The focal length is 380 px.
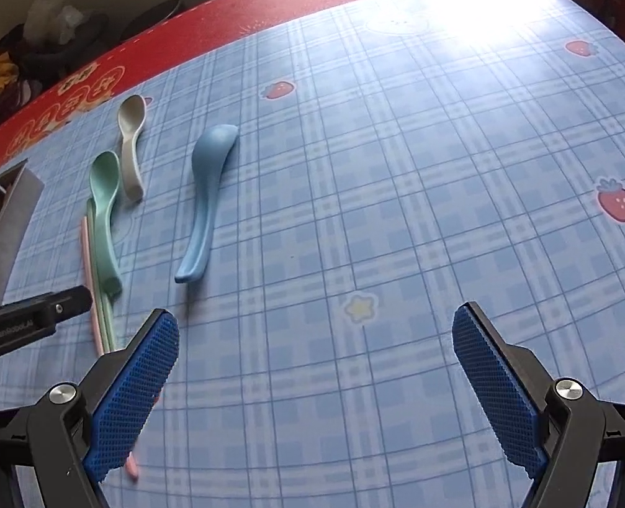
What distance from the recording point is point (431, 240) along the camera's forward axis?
7.79 inches

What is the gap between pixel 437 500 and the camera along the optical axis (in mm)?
136

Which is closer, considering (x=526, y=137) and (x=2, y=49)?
(x=526, y=137)

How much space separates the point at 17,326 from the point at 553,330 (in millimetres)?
253

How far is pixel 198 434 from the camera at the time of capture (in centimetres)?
18.3

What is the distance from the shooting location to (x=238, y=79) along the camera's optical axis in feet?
1.102

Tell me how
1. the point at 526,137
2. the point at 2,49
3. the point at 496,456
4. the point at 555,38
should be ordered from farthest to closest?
the point at 2,49
the point at 555,38
the point at 526,137
the point at 496,456

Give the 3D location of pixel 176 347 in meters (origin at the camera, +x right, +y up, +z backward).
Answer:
(-0.043, -0.031, -0.116)

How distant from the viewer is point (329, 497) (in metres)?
0.150

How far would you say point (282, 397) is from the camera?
0.181m

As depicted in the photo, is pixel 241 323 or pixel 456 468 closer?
pixel 456 468

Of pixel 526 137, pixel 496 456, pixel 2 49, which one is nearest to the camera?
pixel 496 456

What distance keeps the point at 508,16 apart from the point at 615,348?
0.984 feet

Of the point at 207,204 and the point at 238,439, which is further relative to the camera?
the point at 207,204

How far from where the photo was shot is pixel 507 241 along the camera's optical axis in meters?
0.183

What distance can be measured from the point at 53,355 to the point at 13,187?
210 millimetres

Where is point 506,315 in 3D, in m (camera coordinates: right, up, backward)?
(0.092, -0.031, -0.166)

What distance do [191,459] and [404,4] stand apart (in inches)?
16.74

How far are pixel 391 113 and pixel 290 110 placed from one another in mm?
82

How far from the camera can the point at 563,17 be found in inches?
9.86

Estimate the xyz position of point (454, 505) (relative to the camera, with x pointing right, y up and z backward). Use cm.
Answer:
(6.0, -11.1, -13.2)

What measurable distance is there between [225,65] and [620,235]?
14.94 inches

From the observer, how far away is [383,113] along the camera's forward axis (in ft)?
0.834
